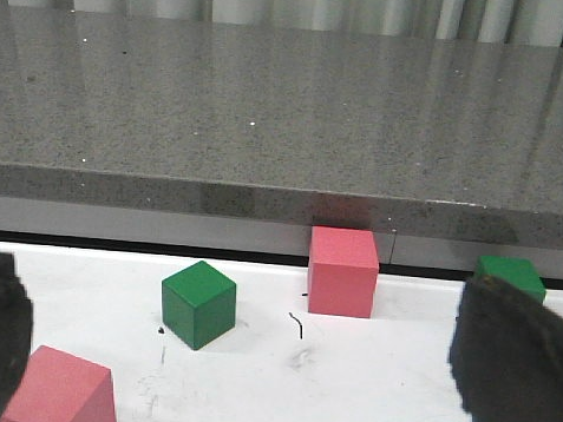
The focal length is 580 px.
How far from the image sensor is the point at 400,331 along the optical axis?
55.0cm

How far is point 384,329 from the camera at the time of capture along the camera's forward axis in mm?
551

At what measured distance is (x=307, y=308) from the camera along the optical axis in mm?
566

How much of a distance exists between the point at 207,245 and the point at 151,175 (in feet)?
0.332

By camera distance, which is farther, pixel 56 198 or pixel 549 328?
pixel 56 198

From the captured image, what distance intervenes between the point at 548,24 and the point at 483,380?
3.866ft

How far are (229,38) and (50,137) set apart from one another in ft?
1.597

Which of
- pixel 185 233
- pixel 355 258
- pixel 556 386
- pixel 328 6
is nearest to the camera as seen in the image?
pixel 556 386

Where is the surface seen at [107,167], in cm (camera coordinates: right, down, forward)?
(-17.6, -4.4, 57.9)

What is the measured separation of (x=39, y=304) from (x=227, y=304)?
180 millimetres

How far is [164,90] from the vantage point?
77.6 centimetres

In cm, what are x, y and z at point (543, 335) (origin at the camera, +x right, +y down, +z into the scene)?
(3.4, 1.6, 7.9)

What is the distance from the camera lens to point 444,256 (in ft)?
1.999

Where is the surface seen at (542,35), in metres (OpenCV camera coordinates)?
(0.497, -0.336, 1.118)

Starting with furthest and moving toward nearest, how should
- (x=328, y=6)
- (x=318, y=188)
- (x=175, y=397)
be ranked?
(x=328, y=6), (x=318, y=188), (x=175, y=397)

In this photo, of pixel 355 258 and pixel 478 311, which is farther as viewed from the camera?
pixel 355 258

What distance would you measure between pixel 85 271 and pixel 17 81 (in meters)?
0.335

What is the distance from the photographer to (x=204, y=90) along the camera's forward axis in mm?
791

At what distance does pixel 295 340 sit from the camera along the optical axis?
1.738ft

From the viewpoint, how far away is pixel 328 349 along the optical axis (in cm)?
52.3

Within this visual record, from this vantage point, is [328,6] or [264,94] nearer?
[264,94]

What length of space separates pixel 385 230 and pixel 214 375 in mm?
225

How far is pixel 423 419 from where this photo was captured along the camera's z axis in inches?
18.48
